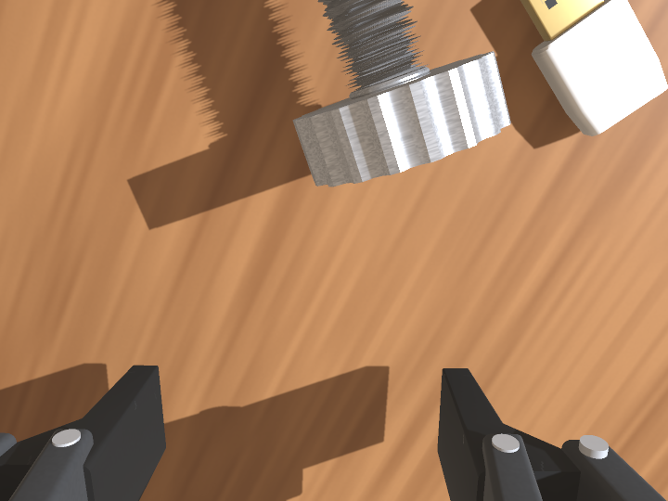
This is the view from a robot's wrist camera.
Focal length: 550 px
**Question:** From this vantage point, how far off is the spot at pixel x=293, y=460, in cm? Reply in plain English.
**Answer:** Depth: 15.0 cm.

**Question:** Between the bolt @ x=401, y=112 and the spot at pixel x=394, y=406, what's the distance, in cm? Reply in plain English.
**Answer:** Around 8.6 cm, point to point.

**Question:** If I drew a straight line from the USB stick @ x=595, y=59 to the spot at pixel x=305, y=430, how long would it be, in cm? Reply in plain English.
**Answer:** It's about 11.1 cm.

